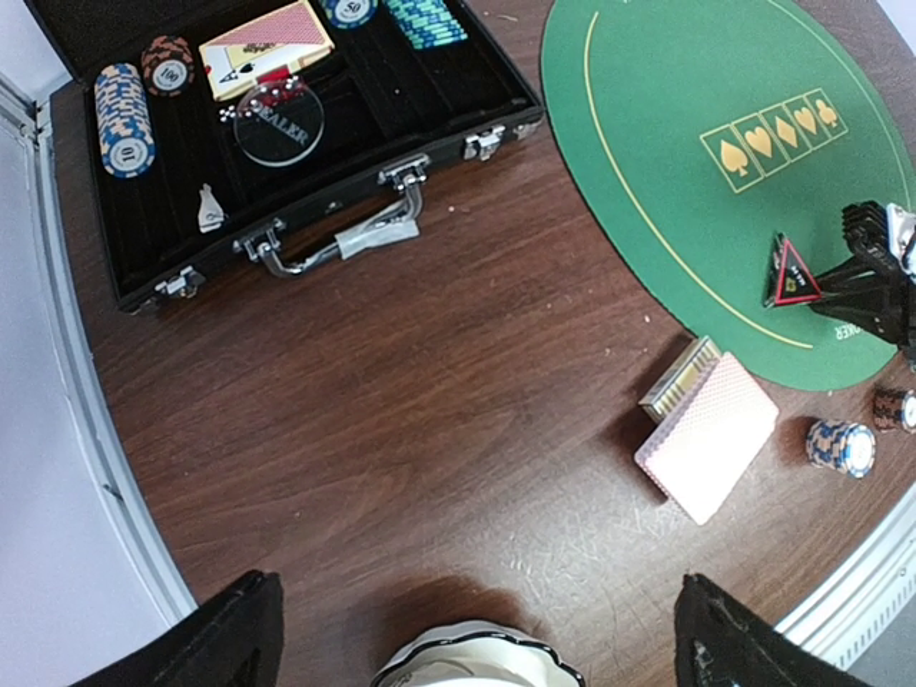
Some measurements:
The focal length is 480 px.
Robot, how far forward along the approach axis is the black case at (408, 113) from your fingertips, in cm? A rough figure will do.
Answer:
Something like 26 centimeters.
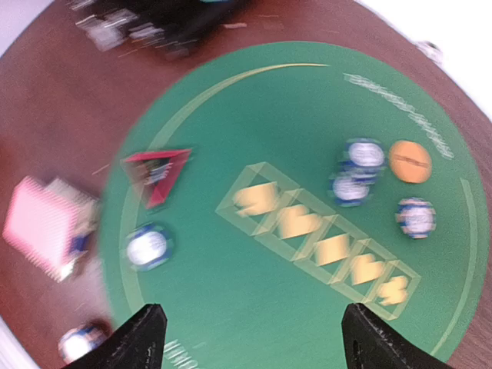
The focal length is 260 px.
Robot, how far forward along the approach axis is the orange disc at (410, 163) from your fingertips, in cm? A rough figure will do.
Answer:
Something like 18 centimeters.
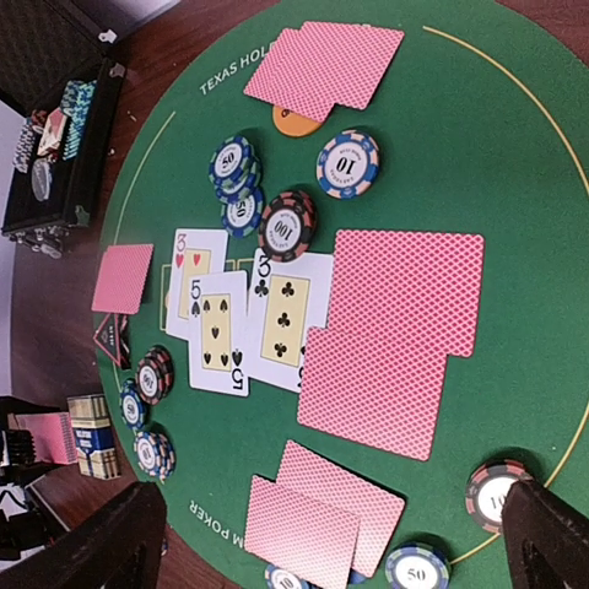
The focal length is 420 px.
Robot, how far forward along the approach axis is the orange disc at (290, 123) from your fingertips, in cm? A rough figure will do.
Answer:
Something like 23 centimeters.
